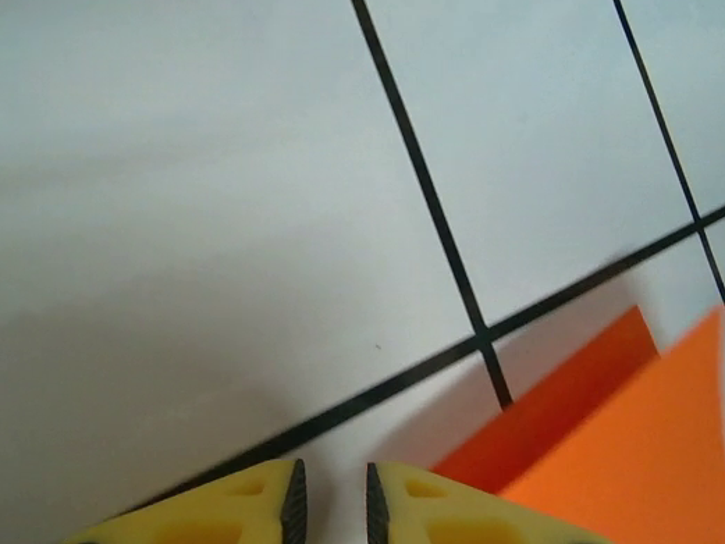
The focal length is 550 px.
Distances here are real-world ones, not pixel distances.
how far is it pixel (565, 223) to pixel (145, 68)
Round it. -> about 11 cm
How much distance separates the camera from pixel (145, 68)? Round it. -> about 10 cm
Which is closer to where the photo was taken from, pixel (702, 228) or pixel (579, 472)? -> pixel (579, 472)
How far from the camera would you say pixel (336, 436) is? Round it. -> about 10 cm
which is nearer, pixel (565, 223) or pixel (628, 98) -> pixel (565, 223)
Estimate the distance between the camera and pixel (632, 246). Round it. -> about 16 cm
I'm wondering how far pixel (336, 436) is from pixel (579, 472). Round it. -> about 7 cm
